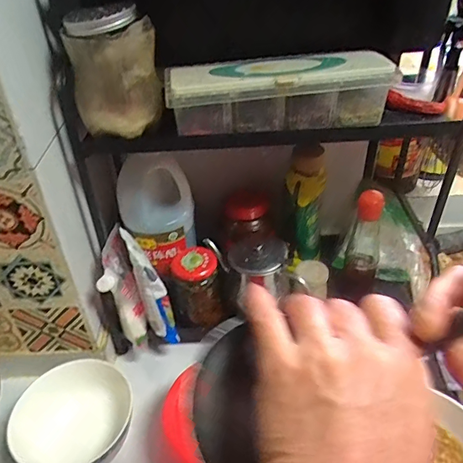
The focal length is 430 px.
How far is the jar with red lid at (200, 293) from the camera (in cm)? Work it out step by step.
Opposite edges: (195, 246), (205, 329)
Physical size ~ 13.3 cm
Apparent size = sqrt((205 - 195)**2 + (329 - 246)**2) = 84 px
Depth = focal length * physical size / apparent size = 430 * 13.3 / 84 = 68.1 cm
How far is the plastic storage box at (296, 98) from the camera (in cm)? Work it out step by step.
Opposite edges: (164, 94), (397, 82)
Physical size ~ 29.3 cm
Apparent size = sqrt((397 - 164)**2 + (94 - 82)**2) = 233 px
Depth = focal length * physical size / apparent size = 430 * 29.3 / 233 = 54.1 cm
